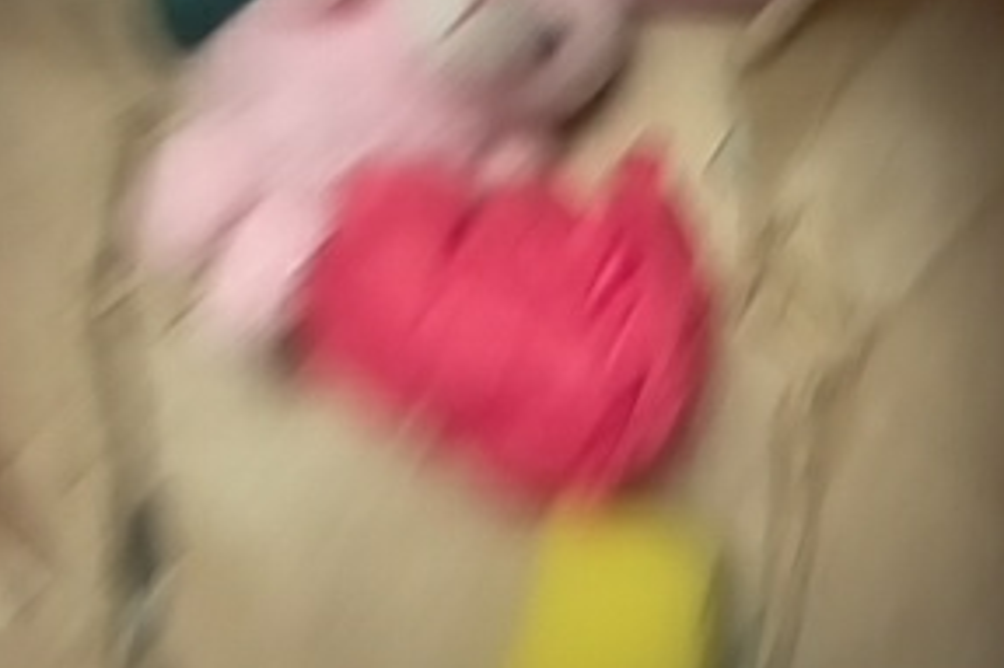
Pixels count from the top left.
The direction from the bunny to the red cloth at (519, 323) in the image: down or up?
down
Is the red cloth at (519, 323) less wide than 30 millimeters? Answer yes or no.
no
